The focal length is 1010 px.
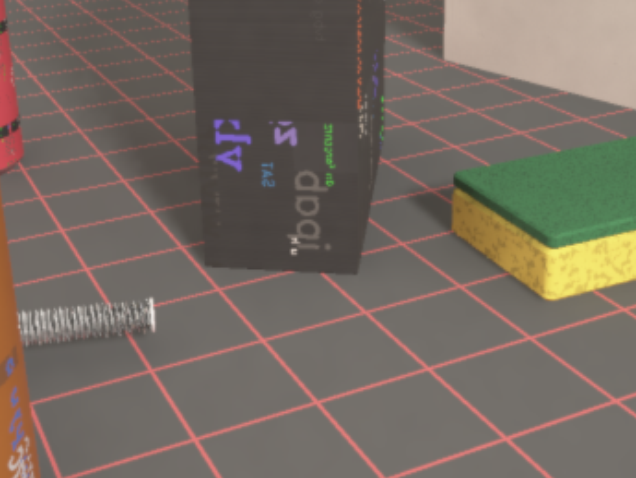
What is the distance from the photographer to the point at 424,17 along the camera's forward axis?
2.538 ft

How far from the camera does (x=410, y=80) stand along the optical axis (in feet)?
2.065

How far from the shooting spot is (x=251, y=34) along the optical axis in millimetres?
363

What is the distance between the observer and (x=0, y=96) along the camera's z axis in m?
0.483

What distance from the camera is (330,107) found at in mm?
372

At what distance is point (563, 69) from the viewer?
0.599 meters

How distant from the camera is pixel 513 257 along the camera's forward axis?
0.393 metres
